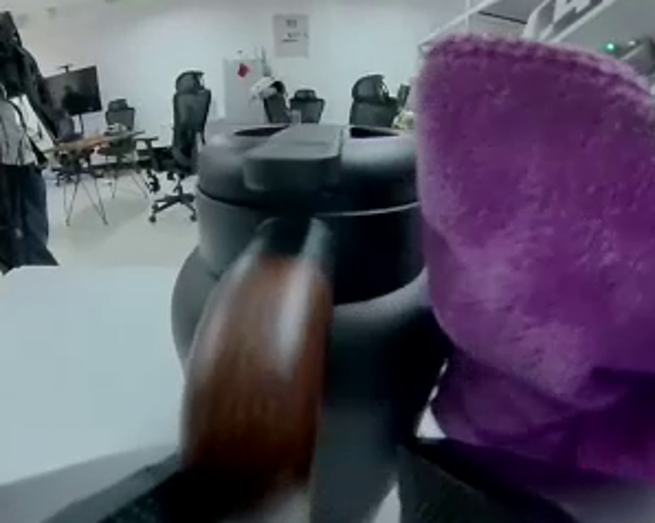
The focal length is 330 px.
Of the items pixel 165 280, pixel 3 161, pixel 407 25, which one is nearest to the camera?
pixel 165 280

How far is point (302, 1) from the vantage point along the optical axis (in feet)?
12.38

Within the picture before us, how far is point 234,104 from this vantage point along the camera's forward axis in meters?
4.08

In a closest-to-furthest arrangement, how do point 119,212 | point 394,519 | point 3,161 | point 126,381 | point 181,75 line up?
point 394,519 → point 126,381 → point 3,161 → point 181,75 → point 119,212

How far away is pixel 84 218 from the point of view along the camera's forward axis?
8.902 ft

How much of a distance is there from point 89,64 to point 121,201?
2619 millimetres

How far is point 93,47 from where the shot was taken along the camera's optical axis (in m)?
3.68

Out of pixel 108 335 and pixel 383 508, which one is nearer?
pixel 383 508

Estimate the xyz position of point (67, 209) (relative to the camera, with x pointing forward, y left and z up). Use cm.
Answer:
(291.1, 272.5, 58.9)

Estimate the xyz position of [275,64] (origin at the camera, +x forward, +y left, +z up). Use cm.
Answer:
(408.6, 65.6, 264.3)

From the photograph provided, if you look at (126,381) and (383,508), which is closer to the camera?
(383,508)

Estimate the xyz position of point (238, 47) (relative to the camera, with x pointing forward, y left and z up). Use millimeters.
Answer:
(3948, 1140, 2881)

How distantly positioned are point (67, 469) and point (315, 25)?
4970mm

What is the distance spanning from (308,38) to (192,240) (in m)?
3.30

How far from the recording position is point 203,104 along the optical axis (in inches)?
98.37

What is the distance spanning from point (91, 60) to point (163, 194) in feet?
9.27

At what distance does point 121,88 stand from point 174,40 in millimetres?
1028

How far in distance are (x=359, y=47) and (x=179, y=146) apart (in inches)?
116.49

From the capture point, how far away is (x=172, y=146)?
249.8 cm

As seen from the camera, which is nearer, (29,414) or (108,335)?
(29,414)

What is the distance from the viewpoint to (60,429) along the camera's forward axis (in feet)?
0.70

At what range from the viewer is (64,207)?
116.65 inches

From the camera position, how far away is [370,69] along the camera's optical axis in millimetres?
4165
